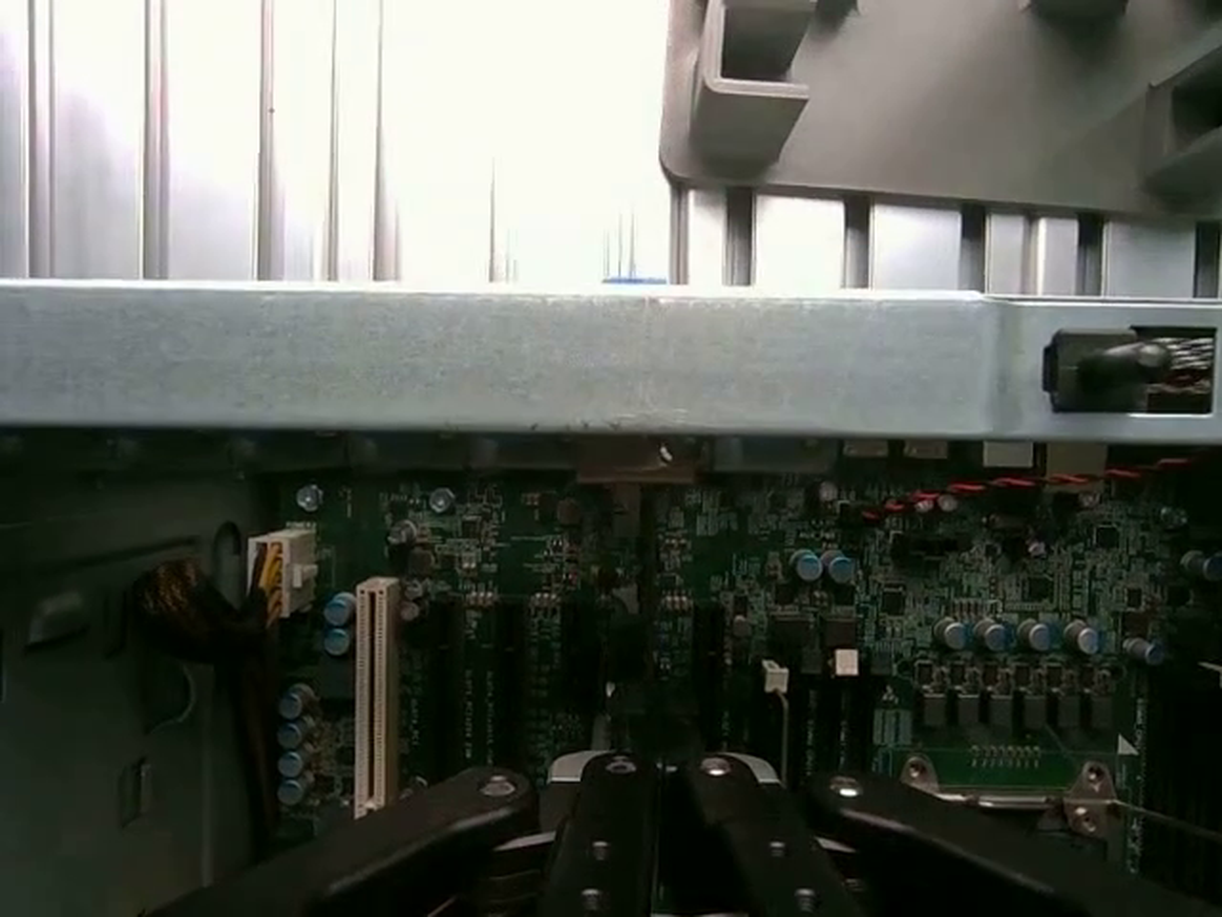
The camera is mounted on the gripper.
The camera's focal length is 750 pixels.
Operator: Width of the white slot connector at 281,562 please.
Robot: 2.0 centimetres.
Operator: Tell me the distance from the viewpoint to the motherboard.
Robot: 22.8 centimetres.
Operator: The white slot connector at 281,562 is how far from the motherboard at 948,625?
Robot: 19.9 centimetres.
